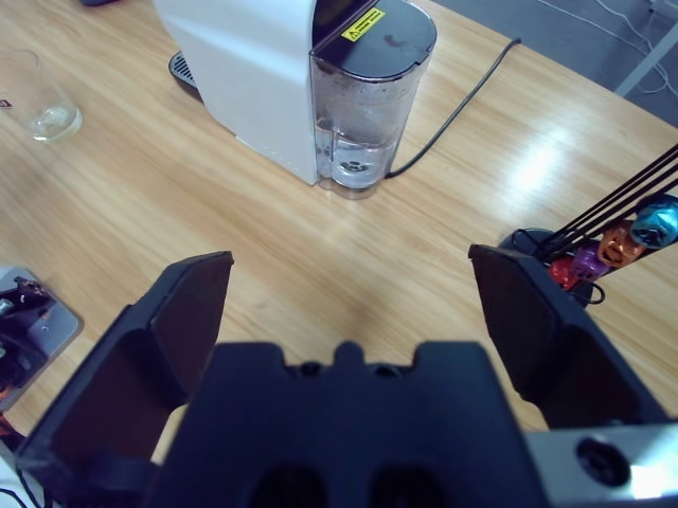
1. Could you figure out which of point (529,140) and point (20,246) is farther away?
point (529,140)
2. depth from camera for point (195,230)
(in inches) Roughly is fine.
14 in
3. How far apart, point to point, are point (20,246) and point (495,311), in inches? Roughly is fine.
19 in
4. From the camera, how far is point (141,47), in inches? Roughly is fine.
18 in
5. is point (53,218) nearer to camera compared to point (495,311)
no
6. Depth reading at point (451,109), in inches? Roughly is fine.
18 in
